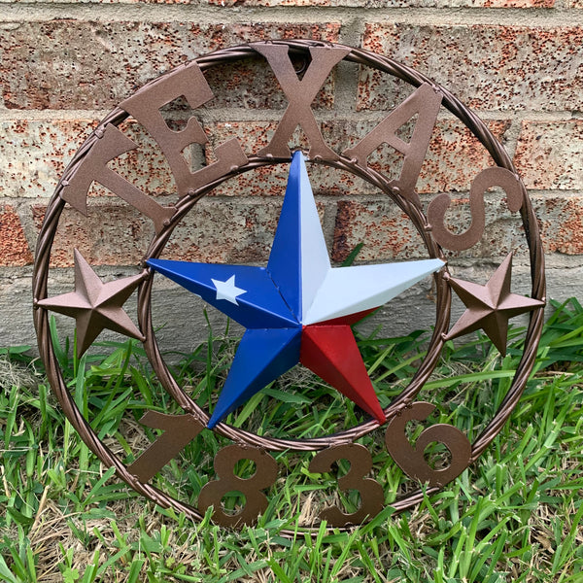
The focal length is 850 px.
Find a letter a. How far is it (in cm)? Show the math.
Location: (410, 150)
Endpoints: (395, 185), (429, 85)
Apparent span = √((429 - 395)² + (185 - 85)²) = 106 px
Real span ≈ 8.3 cm
Depth = focal length × real span / apparent span = 850 × 8.3 / 106 = 66.6 cm
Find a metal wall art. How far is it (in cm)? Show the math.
Location: (287, 289)
Endpoints: (271, 44), (306, 526)
Apparent span = √((306 - 271)² + (526 - 44)²) = 483 px
Real span ≈ 38.1 cm
Depth = focal length × real span / apparent span = 850 × 38.1 / 483 = 67.0 cm
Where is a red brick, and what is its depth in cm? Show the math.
Location: (187, 239)
Endpoints: (38, 227), (321, 213)
Apparent span = √((321 - 38)² + (227 - 213)²) = 283 px
Real span ≈ 25.2 cm
Depth = focal length × real span / apparent span = 850 × 25.2 / 283 = 75.7 cm
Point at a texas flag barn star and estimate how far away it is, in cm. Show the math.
Location: (296, 306)
Endpoints: (154, 268), (442, 265)
Apparent span = √((442 - 154)² + (268 - 265)²) = 288 px
Real span ≈ 22.3 cm
Depth = focal length × real span / apparent span = 850 × 22.3 / 288 = 65.8 cm
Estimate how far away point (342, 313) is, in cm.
64.5
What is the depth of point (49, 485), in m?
0.702
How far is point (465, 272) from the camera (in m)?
0.812
